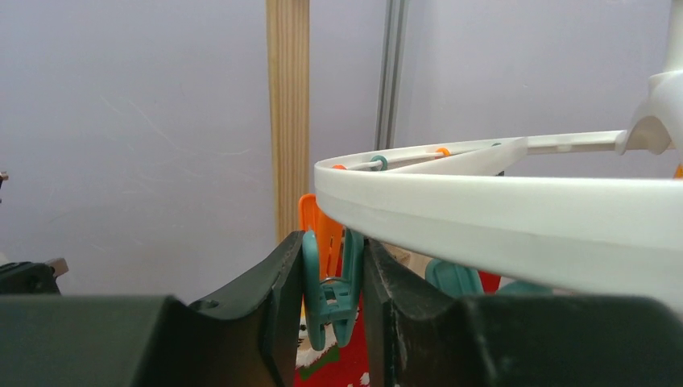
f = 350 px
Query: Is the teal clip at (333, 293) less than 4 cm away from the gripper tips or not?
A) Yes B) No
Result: A
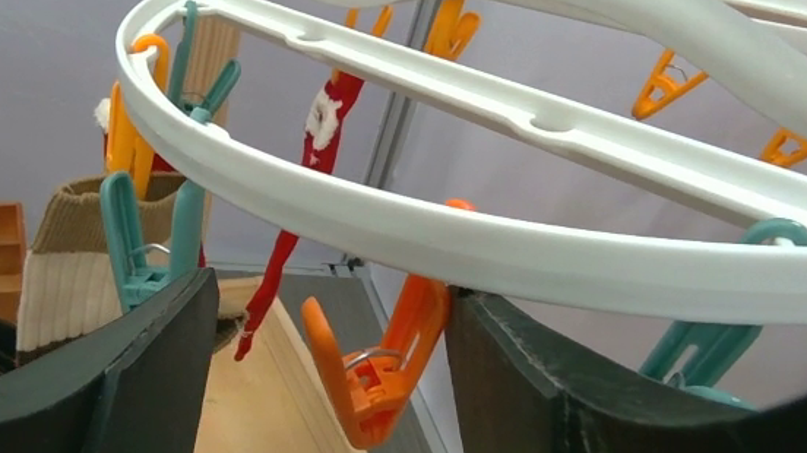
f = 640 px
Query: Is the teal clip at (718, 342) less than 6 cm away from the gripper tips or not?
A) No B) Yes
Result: A
